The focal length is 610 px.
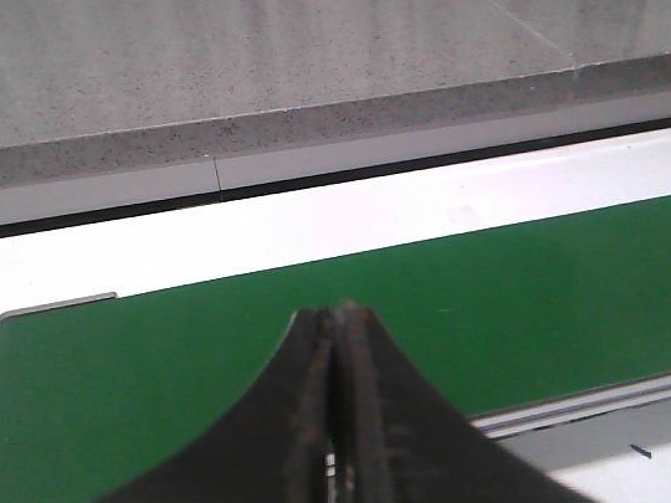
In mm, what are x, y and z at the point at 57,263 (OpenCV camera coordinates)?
(-256, 11, 569)

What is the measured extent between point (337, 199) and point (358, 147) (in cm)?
6.7

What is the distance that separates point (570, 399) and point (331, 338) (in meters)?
0.29

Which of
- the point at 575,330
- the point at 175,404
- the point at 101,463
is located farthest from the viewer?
the point at 575,330

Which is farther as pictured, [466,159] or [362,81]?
[466,159]

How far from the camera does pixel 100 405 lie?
1.198 feet

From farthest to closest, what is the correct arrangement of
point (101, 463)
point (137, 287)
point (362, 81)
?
point (362, 81) → point (137, 287) → point (101, 463)

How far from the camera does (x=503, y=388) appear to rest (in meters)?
0.36

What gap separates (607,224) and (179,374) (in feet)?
1.09

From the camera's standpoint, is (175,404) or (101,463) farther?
(175,404)

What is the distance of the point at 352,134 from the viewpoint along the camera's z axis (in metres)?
0.63

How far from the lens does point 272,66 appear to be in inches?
26.68

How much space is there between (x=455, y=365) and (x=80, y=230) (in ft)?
1.34

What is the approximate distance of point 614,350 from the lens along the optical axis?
37.5 centimetres

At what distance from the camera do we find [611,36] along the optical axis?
0.69m

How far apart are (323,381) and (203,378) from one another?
306 millimetres

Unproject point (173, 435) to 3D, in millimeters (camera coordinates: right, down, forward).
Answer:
(-89, 101, 346)

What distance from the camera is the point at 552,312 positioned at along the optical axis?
40.3 cm

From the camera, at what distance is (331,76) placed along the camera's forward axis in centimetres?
64.8

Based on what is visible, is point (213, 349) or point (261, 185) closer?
point (213, 349)

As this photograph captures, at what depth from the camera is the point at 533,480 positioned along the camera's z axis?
6.2cm

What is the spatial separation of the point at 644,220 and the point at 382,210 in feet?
0.76

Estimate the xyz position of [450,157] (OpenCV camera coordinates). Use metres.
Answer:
(0.129, -0.106, 0.684)
